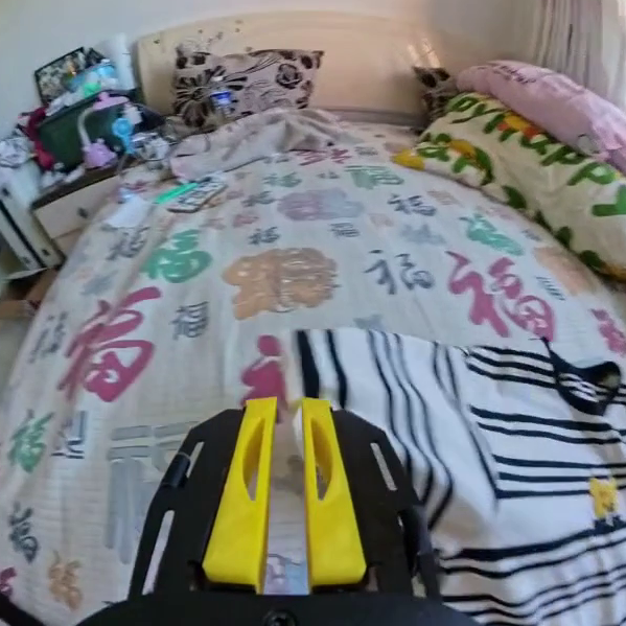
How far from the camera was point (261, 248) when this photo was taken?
0.691 meters

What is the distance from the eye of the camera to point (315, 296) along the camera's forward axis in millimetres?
572

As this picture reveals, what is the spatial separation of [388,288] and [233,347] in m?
0.323

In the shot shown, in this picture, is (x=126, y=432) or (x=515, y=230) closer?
(x=126, y=432)

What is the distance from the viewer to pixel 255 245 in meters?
0.701

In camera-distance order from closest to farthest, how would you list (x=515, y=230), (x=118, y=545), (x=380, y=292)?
(x=118, y=545), (x=380, y=292), (x=515, y=230)

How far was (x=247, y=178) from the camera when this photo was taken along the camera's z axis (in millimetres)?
1021

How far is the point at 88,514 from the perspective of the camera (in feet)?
0.898

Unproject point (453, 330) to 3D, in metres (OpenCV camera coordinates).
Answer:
(0.263, 0.023, 0.526)

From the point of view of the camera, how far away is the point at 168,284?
60.8 centimetres

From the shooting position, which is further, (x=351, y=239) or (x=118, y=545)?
(x=351, y=239)

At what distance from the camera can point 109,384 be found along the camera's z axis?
43.1cm

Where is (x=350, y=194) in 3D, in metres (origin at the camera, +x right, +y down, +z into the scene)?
(0.117, -0.371, 0.903)

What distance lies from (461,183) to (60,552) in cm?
155.4

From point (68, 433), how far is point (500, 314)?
85.9cm

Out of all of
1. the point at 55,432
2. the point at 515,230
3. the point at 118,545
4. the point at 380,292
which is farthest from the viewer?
the point at 515,230

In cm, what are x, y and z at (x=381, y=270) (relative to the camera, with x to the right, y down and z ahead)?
(14.8, -9.5, 63.8)

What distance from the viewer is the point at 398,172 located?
1075 mm

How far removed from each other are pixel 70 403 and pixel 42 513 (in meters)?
0.202

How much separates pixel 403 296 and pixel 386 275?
0.221 feet

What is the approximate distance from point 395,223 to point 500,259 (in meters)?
0.295

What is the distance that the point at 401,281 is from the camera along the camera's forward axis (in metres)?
0.613
